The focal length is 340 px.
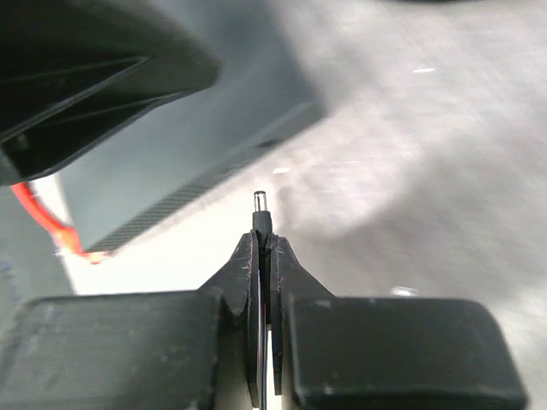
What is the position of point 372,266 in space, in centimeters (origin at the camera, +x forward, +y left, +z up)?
(15.3, -4.5, -2.8)

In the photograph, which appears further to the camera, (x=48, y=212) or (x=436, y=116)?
(x=48, y=212)

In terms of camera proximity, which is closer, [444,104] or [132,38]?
[132,38]

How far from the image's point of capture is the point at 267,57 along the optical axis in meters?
0.15

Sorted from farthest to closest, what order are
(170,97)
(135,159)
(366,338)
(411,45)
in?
(135,159) > (411,45) > (170,97) > (366,338)

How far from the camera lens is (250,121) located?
5.99 inches

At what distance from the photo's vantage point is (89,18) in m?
0.08

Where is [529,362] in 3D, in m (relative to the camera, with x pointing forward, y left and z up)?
(0.128, -0.098, -0.060)

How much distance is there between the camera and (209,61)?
0.12m

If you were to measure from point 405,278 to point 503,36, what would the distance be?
0.11m

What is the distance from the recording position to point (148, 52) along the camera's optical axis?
9.9cm

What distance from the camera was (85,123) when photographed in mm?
109

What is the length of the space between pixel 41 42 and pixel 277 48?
9.4 centimetres

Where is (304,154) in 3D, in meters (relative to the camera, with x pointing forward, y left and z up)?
(0.167, -0.015, 0.025)

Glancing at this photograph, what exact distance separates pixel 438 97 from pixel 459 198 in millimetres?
44

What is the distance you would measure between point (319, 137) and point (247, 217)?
56 mm

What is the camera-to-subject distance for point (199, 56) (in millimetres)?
113

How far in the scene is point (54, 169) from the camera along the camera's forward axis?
10.3 centimetres

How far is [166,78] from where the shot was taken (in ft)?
0.37

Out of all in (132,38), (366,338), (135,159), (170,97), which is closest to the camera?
(366,338)

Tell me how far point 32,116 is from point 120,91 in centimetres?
3.0

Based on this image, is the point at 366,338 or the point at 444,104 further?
the point at 444,104

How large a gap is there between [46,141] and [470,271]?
16.1 centimetres
